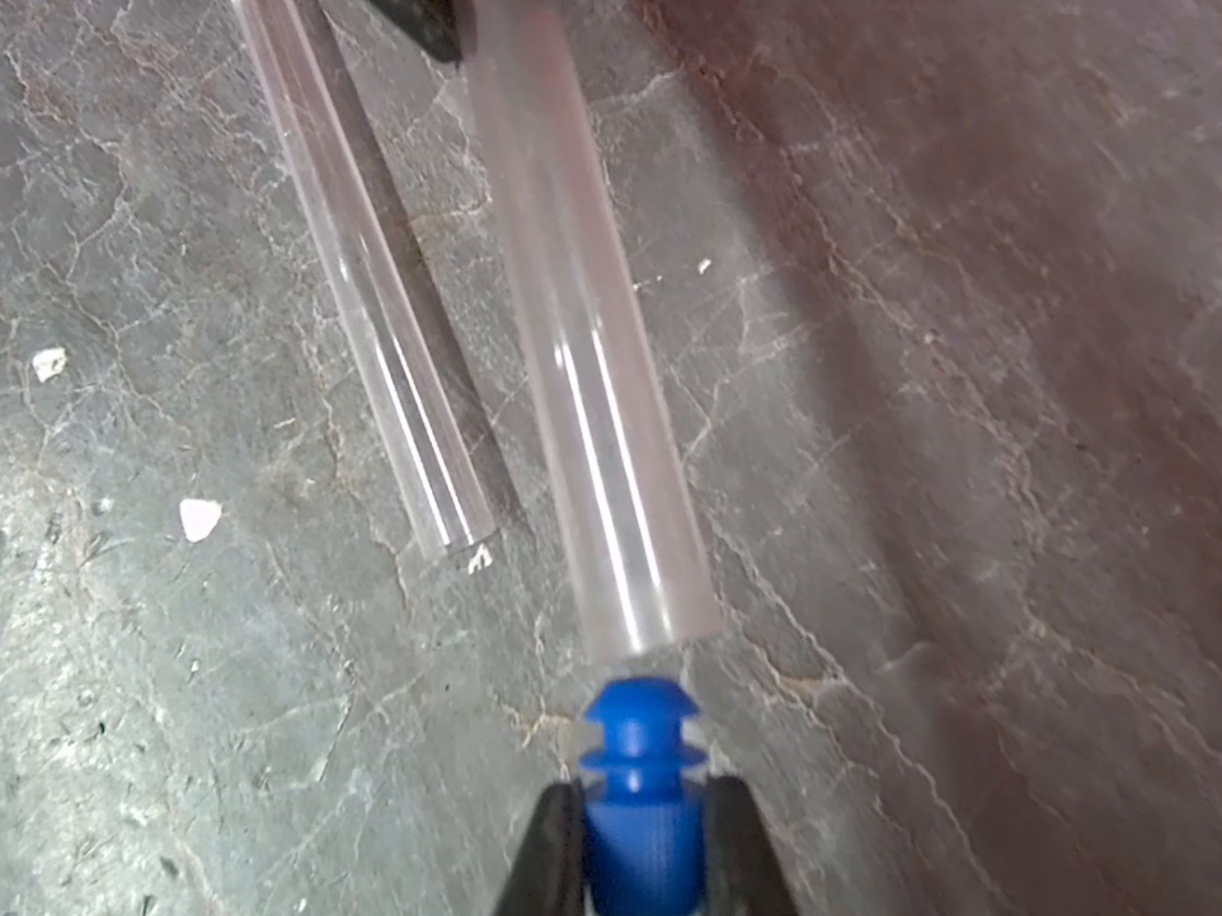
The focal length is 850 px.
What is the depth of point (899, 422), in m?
0.19
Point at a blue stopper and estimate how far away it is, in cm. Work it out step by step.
Pixel: (637, 792)
Endpoints: (586, 801), (700, 801)
Span in pixels = 700 - 586 = 114 px
True span ~ 1.2 cm
Depth = focal length * true span / span in pixels = 850 * 1.2 / 114 = 8.9 cm
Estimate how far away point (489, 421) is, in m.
0.19
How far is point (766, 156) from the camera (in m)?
0.21
